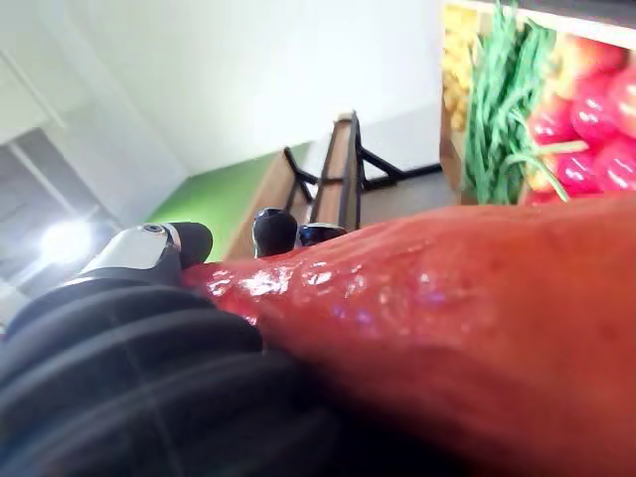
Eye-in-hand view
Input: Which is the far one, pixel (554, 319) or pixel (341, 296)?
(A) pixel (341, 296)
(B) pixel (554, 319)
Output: (A) pixel (341, 296)
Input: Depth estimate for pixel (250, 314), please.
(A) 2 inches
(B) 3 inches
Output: (B) 3 inches
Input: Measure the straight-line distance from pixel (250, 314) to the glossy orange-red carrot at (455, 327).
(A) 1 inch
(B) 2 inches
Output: (B) 2 inches
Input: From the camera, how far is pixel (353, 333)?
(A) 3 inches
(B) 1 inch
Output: (A) 3 inches
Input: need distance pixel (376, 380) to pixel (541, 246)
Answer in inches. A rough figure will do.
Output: 2 inches.
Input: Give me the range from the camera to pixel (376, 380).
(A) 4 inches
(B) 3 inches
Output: (B) 3 inches
